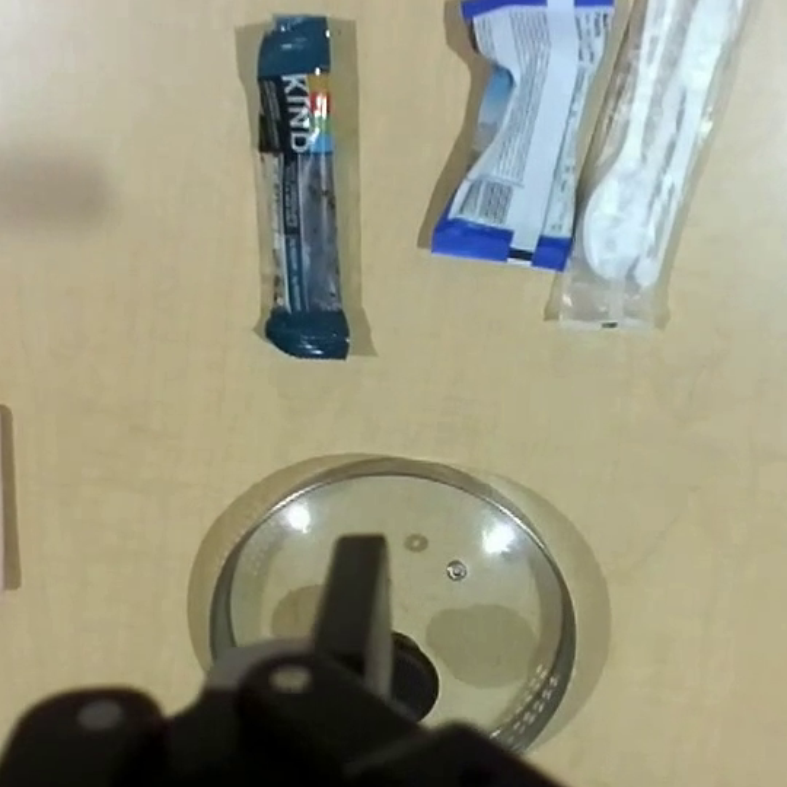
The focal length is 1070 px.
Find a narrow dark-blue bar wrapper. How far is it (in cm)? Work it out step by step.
Position in the image: (306, 328)
Opposite edges: (293, 16), (308, 358)
Size in pixels = sqrt((308 - 293)^2 + (358 - 16)^2) = 342 px
True size ≈ 16.4 cm
Depth = focal length * true size / size in pixels = 1070 * 16.4 / 342 = 51.3 cm
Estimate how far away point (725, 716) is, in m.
0.659
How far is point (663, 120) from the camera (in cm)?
52.4
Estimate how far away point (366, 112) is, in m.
0.531
